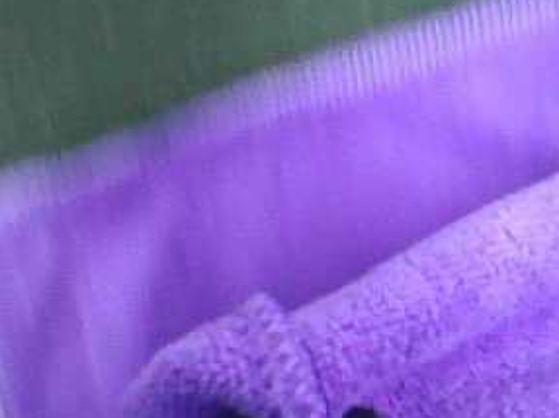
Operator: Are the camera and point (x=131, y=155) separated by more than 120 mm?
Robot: Yep.
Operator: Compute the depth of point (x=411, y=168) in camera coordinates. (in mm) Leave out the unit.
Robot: 232
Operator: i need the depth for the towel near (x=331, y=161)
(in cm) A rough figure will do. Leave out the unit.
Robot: 23
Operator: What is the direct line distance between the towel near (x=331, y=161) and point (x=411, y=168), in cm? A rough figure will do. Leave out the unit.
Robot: 2
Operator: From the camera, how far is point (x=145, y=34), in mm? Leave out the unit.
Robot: 246
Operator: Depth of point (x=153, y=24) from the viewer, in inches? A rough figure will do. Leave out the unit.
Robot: 10
